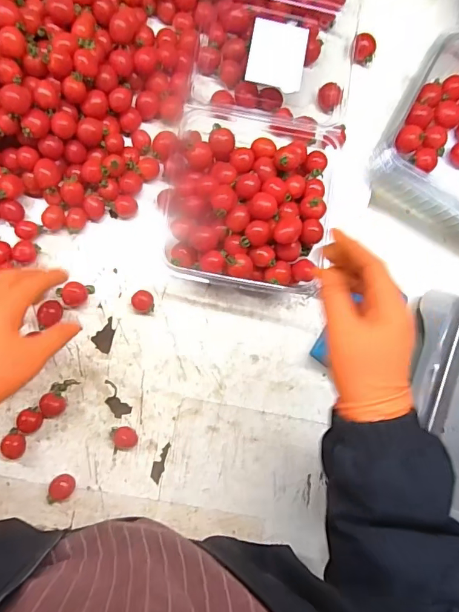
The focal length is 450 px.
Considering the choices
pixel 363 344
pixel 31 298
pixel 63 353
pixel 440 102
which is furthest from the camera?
pixel 440 102

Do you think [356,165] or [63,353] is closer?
[63,353]

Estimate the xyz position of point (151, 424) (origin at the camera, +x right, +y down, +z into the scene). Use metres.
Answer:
(-0.084, 0.128, 0.480)

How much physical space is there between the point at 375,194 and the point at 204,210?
22.5 cm

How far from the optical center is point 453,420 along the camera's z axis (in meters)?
0.417

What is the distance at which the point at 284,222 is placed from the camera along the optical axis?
44.6cm

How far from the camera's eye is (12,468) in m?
0.453

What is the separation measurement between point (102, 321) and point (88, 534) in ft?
0.704

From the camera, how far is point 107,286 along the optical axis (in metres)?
0.490

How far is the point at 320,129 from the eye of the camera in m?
0.524

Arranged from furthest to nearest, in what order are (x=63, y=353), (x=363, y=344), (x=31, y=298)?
(x=63, y=353) → (x=31, y=298) → (x=363, y=344)

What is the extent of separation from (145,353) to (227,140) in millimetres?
241

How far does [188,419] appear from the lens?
1.601 ft

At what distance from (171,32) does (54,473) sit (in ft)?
1.643

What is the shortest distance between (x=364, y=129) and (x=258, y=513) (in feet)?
1.507

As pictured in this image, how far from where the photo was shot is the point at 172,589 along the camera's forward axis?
0.803 ft

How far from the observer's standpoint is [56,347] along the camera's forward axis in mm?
370

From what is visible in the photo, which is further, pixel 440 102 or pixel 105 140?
pixel 440 102

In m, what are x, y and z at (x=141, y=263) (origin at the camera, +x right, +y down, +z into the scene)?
(-0.098, -0.047, 0.498)

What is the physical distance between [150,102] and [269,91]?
0.449 feet

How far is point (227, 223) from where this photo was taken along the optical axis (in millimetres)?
441

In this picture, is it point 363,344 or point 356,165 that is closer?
point 363,344

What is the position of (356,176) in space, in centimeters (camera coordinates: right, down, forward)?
(14.7, -15.0, 52.9)
